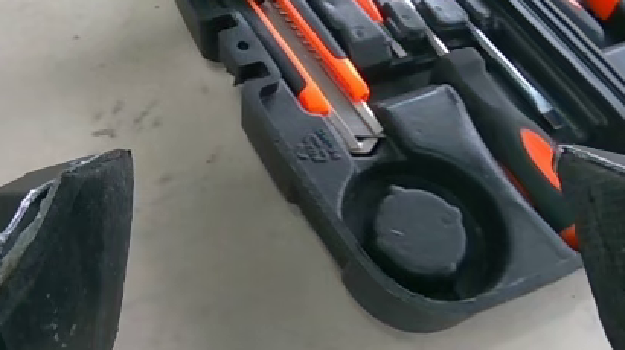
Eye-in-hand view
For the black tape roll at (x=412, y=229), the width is 3.2 cm.
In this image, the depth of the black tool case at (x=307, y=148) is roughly 21.4 cm.
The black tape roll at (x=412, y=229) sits 20.7 cm from the camera.
